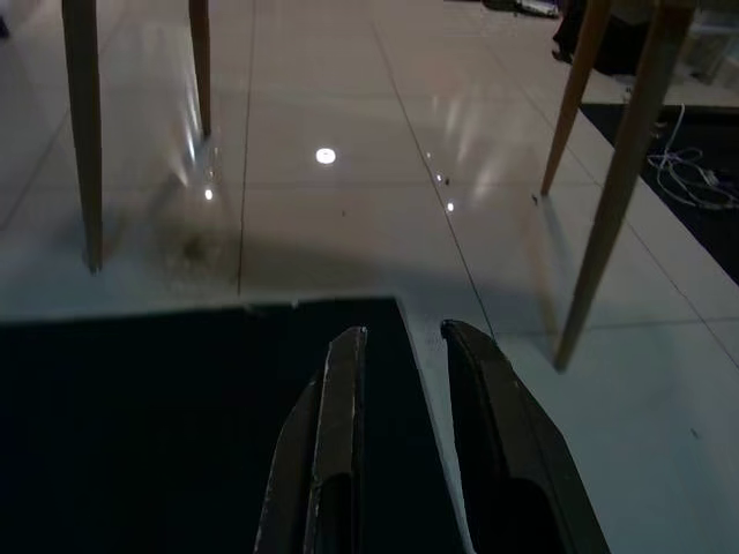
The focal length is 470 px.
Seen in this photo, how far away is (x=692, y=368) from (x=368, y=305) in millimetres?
694

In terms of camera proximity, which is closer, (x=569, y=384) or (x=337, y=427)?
(x=337, y=427)

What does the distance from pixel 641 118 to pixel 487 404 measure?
0.747 m

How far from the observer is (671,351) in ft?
3.323

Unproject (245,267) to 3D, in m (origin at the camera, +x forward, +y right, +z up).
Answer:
(1.038, -0.275, 0.005)

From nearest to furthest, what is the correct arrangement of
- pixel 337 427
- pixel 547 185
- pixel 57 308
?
pixel 337 427
pixel 57 308
pixel 547 185

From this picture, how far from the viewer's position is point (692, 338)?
1045mm

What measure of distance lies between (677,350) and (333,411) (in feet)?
3.826

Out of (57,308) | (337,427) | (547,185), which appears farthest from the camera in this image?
(547,185)

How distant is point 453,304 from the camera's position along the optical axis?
1037mm

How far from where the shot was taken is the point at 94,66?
76.5cm

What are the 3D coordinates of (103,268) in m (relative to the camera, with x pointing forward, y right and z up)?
(0.994, -0.565, 0.002)

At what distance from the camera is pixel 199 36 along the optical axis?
3.646 feet

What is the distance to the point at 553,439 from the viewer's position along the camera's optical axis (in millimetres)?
74

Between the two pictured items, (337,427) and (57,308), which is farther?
(57,308)

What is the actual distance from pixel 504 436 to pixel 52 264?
1150 millimetres

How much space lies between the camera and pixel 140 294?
3.136ft

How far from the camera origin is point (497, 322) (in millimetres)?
1015

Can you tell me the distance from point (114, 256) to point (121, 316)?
0.570 ft

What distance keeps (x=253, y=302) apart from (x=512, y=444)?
93.9 cm

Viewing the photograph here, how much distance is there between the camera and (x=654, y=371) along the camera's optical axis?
0.974 meters

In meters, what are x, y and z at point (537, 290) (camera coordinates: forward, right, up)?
(1.095, 0.390, -0.048)
